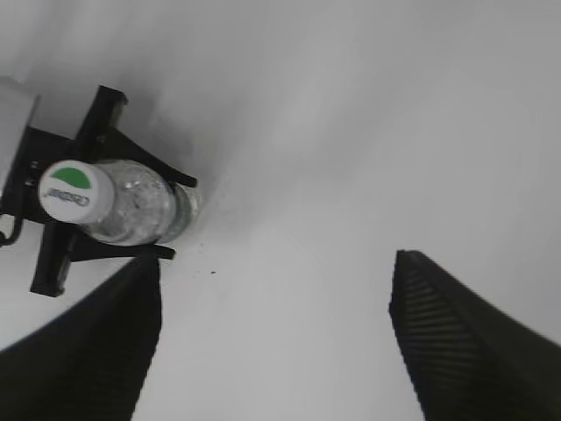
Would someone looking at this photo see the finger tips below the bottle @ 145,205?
yes
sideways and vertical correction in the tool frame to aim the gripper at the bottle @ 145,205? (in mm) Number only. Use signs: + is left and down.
(80, 44)
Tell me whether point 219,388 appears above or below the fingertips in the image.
below
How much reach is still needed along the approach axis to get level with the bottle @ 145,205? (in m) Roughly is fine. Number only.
0.14
